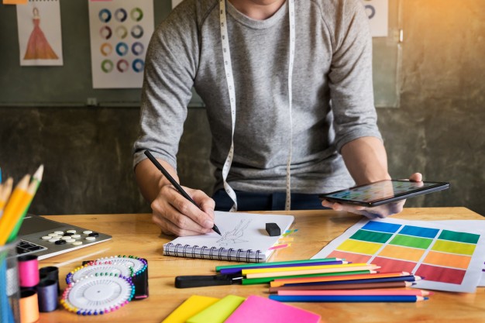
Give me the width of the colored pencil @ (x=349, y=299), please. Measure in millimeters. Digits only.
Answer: 7
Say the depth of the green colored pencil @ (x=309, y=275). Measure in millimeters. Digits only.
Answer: 857
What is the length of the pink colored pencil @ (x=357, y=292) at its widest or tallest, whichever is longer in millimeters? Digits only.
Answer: 173
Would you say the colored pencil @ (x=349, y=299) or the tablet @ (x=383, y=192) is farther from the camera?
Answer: tablet
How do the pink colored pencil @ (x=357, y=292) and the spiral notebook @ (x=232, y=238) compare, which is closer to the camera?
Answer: pink colored pencil
